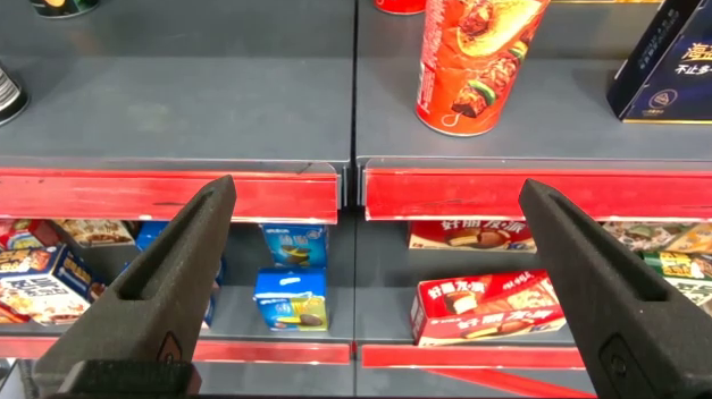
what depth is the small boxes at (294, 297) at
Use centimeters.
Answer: about 50.3 centimeters
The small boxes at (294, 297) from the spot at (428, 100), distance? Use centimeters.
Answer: about 33.8 centimeters
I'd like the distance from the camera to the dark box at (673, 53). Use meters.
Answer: about 0.246 meters
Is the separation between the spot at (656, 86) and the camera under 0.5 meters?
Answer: yes
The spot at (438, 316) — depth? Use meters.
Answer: about 0.500 meters
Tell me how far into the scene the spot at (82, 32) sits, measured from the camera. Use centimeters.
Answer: about 39.6 centimeters
